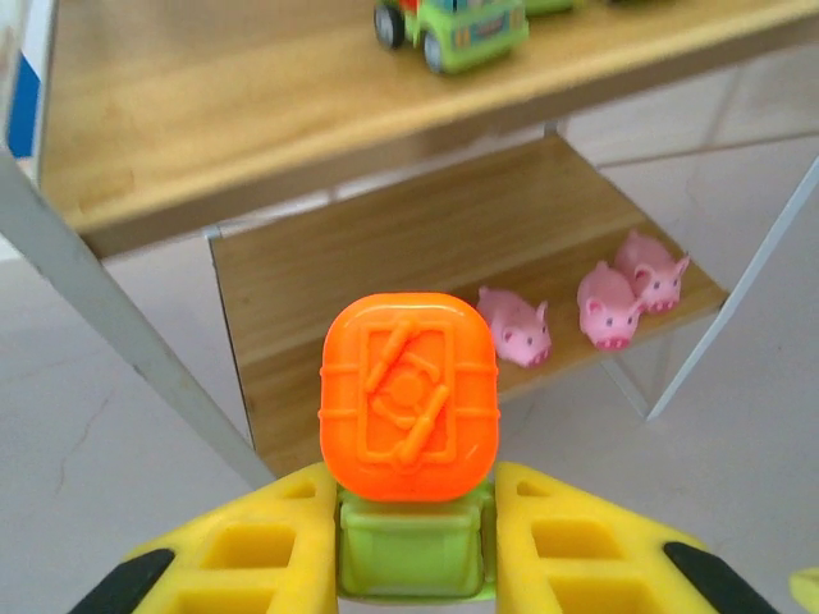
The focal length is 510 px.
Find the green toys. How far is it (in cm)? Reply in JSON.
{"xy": [449, 30], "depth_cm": 13.4}
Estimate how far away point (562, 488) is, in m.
0.080
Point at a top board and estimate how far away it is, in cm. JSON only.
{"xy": [230, 115], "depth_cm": 14.0}
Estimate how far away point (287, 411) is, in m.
0.275
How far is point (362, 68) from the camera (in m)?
0.151
